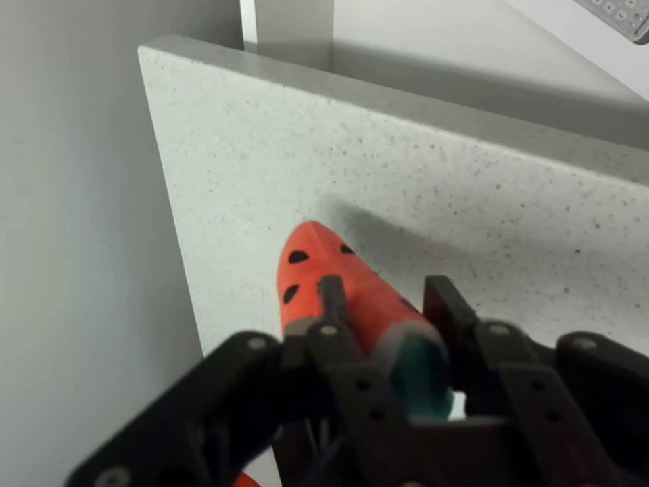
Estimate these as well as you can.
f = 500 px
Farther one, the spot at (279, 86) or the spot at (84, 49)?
the spot at (84, 49)

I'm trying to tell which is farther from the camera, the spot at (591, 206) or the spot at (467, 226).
the spot at (467, 226)

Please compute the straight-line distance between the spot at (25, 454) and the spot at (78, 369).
9.1 centimetres

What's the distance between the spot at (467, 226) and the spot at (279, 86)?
11.6 centimetres

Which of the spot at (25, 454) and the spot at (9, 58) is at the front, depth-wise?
the spot at (9, 58)

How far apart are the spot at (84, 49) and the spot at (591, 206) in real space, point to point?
34.7 centimetres

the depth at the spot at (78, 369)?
46.7 centimetres

